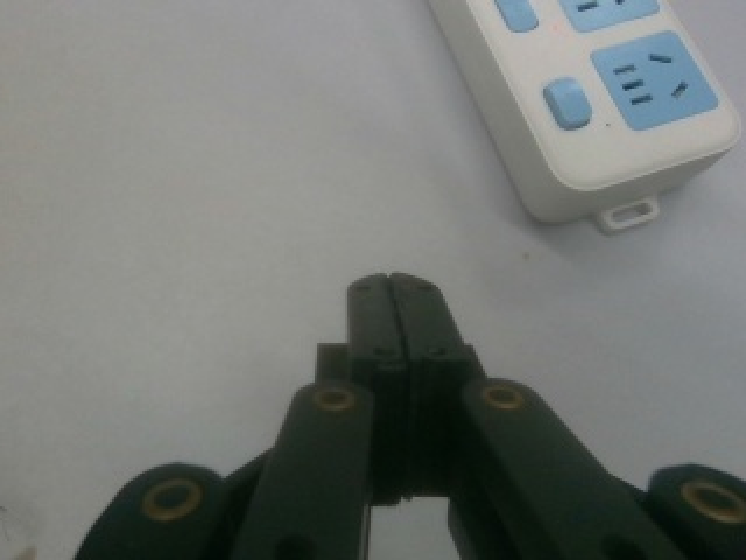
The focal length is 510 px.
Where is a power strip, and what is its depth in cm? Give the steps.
Location: (604, 103)
Endpoints: (492, 132), (691, 40)
Size in the image = sqrt((691 - 492)**2 + (132 - 40)**2) = 219 px
Actual size ~ 7.4 cm
Depth = focal length * actual size / size in the image = 510 * 7.4 / 219 = 17.2 cm
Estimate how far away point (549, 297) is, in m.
0.182
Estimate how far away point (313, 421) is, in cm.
6.7
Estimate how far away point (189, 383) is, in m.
0.174
